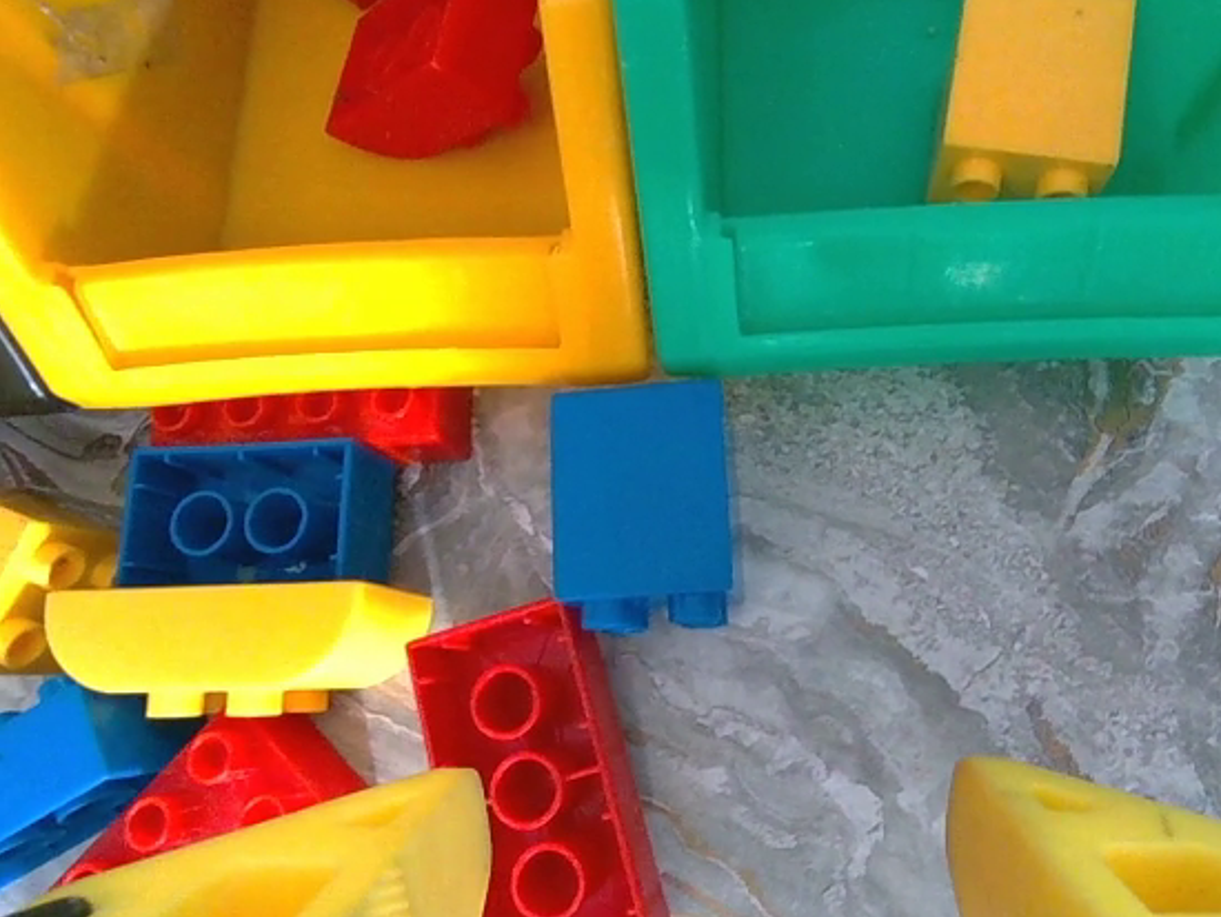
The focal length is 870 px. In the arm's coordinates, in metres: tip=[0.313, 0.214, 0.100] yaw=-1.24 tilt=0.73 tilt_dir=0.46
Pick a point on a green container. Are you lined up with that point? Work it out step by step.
Green container: pixel (949, 278)
Going straight down, the gripper lands at: (767, 770)
Offset right in the picture ≈ 0.037 m
Offset up in the picture ≈ 0.080 m
Picture right, in the arm's axes = (cos(yaw), sin(yaw)) = (cos(-1.24), sin(-1.24)) = (0.325, -0.946)
Picture up, in the arm's axes = (-sin(yaw), cos(yaw)) = (0.946, 0.325)
Move = offset right × picture right + offset up × picture up = 0.037 × (0.325, -0.946) + 0.080 × (0.946, 0.325) = (0.088, -0.009) m
New position = tip + move = (0.313, 0.214) + (0.088, -0.009) = (0.401, 0.205) m
Length of the move = √(0.088² + (-0.009)²) = 0.088 m
Lined up (within 0.02 m)? 0.088 ≥ 0.02, so no
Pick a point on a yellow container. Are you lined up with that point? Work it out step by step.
Yellow container: pixel (329, 298)
Going straight down, the gripper lands at: (767, 770)
Offset right in the picture ≈ -0.074 m
Offset up in the picture ≈ 0.084 m
Picture right, in the arm's axes = (cos(yaw), sin(yaw)) = (cos(-1.24), sin(-1.24)) = (0.325, -0.946)
Picture up, in the arm's axes = (-sin(yaw), cos(yaw)) = (0.946, 0.325)
Move = offset right × picture right + offset up × picture up = -0.074 × (0.325, -0.946) + 0.084 × (0.946, 0.325) = (0.055, 0.097) m
New position = tip + move = (0.313, 0.214) + (0.055, 0.097) = (0.368, 0.311) m
Length of the move = √(0.055² + 0.097²) = 0.112 m
Lined up (within 0.02 m)? 0.112 ≥ 0.02, so no
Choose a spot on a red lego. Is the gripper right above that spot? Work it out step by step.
Red lego: pixel (538, 787)
Going straight down, the gripper lands at: (767, 770)
Offset right in the picture ≈ -0.041 m
Offset up in the picture ≈ -0.002 m
Picture right, in the arm's axes = (cos(yaw), sin(yaw)) = (cos(-1.24), sin(-1.24)) = (0.325, -0.946)
Picture up, in the arm's axes = (-sin(yaw), cos(yaw)) = (0.946, 0.325)
Move = offset right × picture right + offset up × picture up = -0.041 × (0.325, -0.946) + (-0.002) × (0.946, 0.325) = (-0.015, 0.038) m
New position = tip + move = (0.313, 0.214) + (-0.015, 0.038) = (0.298, 0.252) m
Length of the move = √((-0.015)² + 0.038²) = 0.041 m
Lined up (within 0.02 m)? 0.041 ≥ 0.02, so no
